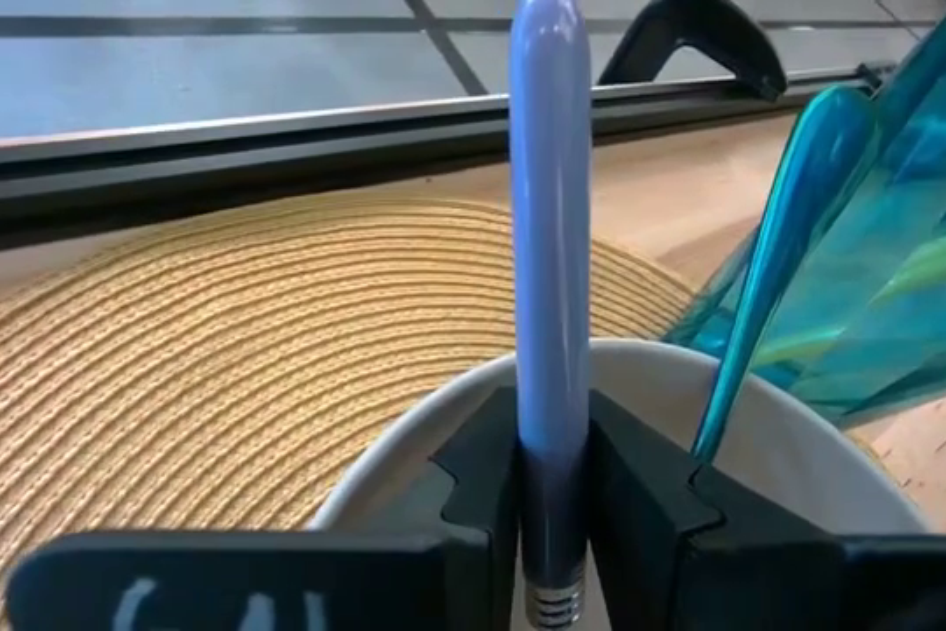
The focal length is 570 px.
[INFO] TCP correction for the pale lilac plastic utensil handle at 550,228: Left 0.4 cm, up 4.2 cm.
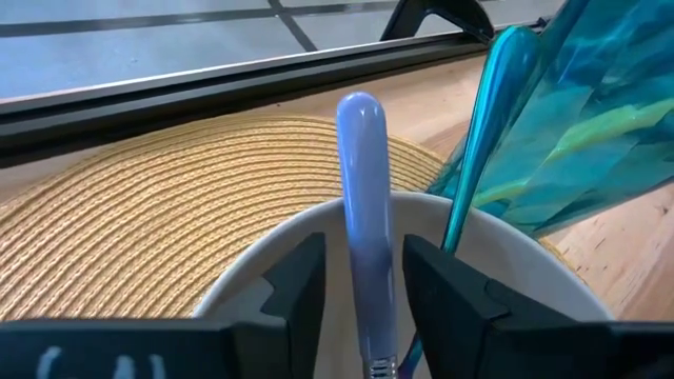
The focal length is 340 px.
[INFO] TCP correction for the pale lavender utensil handle at 362,200: Left 0.4 cm, up 2.1 cm.
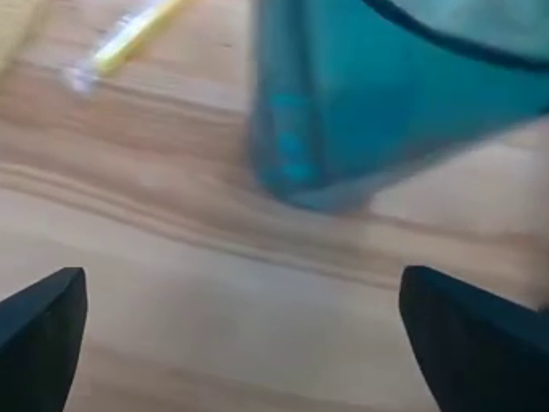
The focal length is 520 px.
[INFO] TCP correction for the yellow stick at 158,8: Left 3.2 cm, up 5.3 cm.
